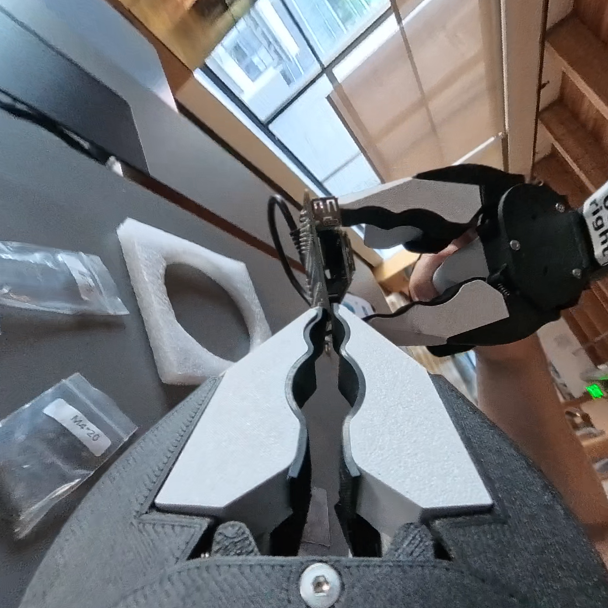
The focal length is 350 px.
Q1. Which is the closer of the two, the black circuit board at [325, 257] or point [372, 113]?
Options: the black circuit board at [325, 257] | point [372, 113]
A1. the black circuit board at [325, 257]

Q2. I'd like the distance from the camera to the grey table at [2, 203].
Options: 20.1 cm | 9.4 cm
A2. 20.1 cm

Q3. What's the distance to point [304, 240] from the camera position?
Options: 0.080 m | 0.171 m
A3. 0.171 m

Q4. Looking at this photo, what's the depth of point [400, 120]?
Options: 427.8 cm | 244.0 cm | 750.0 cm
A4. 427.8 cm

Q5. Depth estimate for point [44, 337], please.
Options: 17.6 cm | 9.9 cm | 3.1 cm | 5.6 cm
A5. 17.6 cm

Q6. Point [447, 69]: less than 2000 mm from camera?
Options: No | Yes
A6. No

